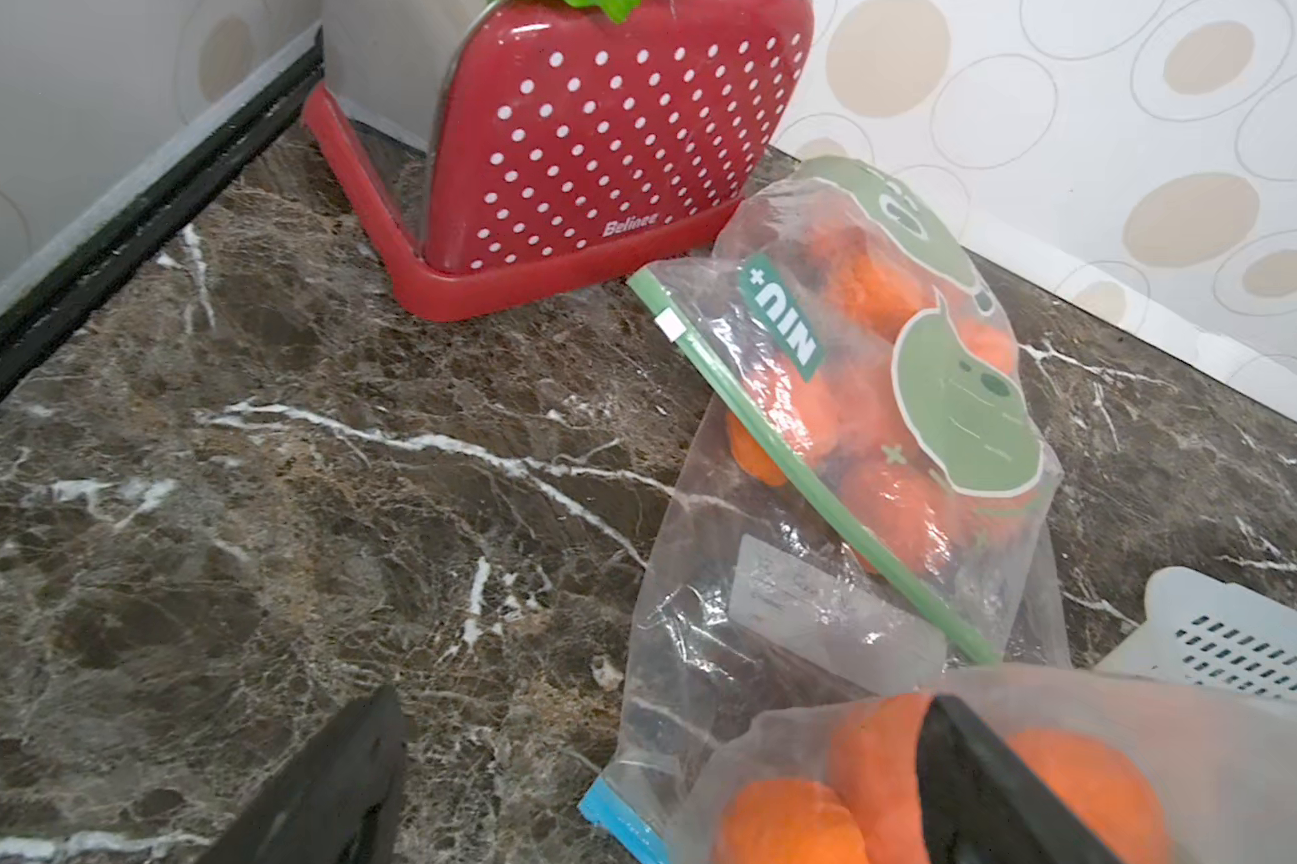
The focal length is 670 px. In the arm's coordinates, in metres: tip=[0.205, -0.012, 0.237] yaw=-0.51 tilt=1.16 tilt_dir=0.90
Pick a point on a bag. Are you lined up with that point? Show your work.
Bag: pixel (853, 521)
Where the gripper would land if lowered vertically: (443, 847)
Offset right in the image ≈ 0.174 m
Offset up in the image ≈ 0.129 m
Image right, in the arm's axes = (cos(yaw), sin(yaw)) = (cos(-0.51), sin(-0.51)) = (0.873, -0.488)
Image up, in the arm's axes = (-sin(yaw), cos(yaw)) = (0.488, 0.873)
Move = offset right × image right + offset up × image up = 0.174 × (0.873, -0.488) + 0.129 × (0.488, 0.873) = (0.215, 0.028) m
Target = tip + move = (0.205, -0.012) + (0.215, 0.028) = (0.420, 0.016) m
Distance to move = √(0.215² + 0.028²) = 0.217 m
Lined up (within 0.02 m)? 0.217 ≥ 0.02, so no
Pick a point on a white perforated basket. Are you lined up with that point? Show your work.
White perforated basket: pixel (1220, 638)
Where the gripper would land if lowered vertically: (443, 847)
Offset right in the image ≈ 0.389 m
Offset up in the image ≈ 0.091 m
Image right, in the arm's axes = (cos(yaw), sin(yaw)) = (cos(-0.51), sin(-0.51)) = (0.873, -0.488)
Image up, in the arm's axes = (-sin(yaw), cos(yaw)) = (0.488, 0.873)
Move = offset right × image right + offset up × image up = 0.389 × (0.873, -0.488) + 0.091 × (0.488, 0.873) = (0.384, -0.110) m
Target = tip + move = (0.205, -0.012) + (0.384, -0.110) = (0.589, -0.122) m
Distance to move = √(0.384² + (-0.110)²) = 0.399 m
Lined up (within 0.02 m)? 0.399 ≥ 0.02, so no
